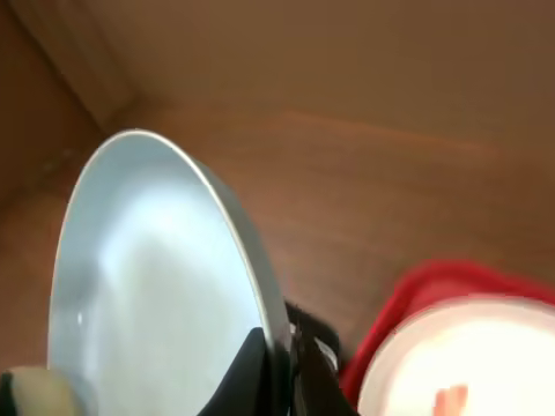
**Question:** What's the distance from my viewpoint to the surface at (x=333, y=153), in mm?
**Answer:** 484

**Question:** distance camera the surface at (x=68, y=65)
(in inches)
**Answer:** 27

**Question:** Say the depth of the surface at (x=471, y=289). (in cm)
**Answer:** 31

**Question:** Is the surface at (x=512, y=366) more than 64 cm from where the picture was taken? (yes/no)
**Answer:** no

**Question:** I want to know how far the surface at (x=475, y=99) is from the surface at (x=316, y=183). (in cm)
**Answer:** 19

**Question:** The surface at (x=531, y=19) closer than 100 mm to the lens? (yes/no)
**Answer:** no

